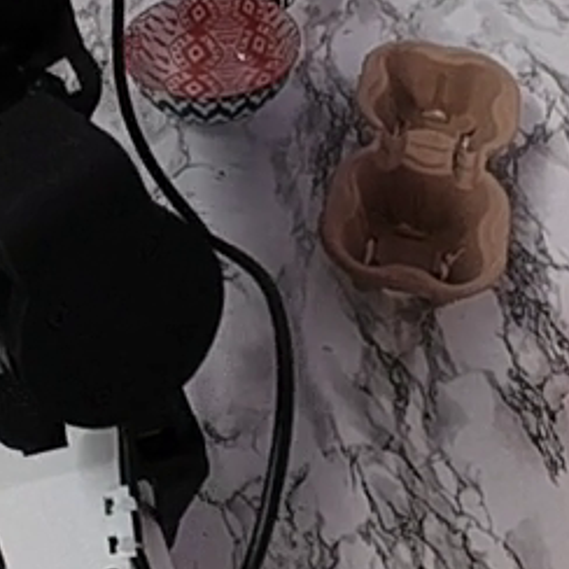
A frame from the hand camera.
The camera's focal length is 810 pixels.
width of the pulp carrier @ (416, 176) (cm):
9.1
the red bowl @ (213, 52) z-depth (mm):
540
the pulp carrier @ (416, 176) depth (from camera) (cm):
46.6
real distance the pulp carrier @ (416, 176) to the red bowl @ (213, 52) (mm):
187
